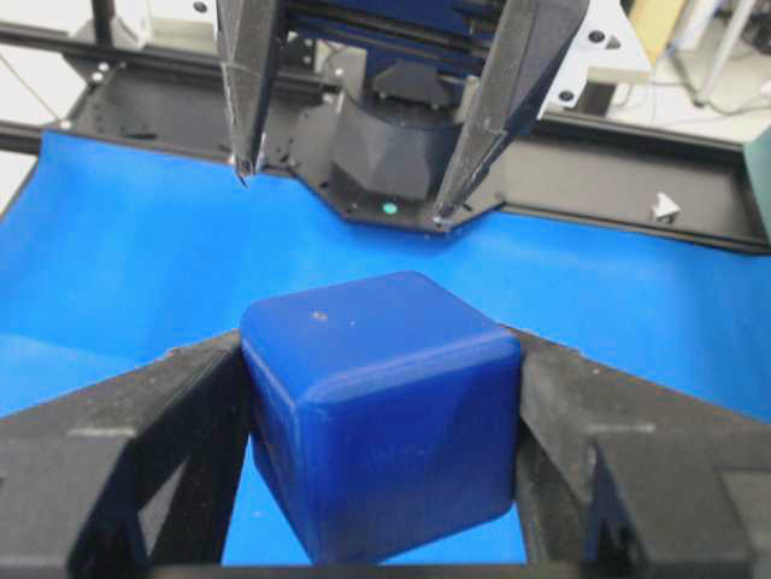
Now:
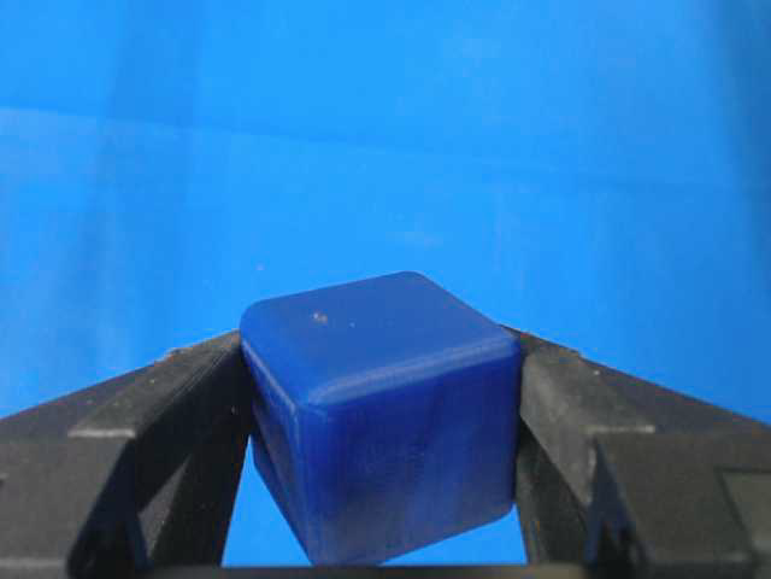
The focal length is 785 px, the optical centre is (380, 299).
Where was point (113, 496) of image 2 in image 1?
on the gripper
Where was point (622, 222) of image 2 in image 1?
hidden
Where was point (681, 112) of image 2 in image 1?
hidden
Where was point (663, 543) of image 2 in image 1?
on the gripper
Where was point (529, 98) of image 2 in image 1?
hidden
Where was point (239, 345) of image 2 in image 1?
on the gripper
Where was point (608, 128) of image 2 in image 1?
hidden
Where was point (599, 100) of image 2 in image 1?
hidden
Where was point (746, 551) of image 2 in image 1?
on the gripper
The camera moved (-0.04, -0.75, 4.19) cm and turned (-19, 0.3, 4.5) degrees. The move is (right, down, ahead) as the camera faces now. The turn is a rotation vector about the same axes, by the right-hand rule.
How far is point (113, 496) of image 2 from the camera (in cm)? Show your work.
Match in image 1: it moves with the camera, so can't triangulate
Depth ≈ 8.6 cm
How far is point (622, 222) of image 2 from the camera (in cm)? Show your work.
Match in image 1: hidden, so can't triangulate
Depth ≈ 50.4 cm
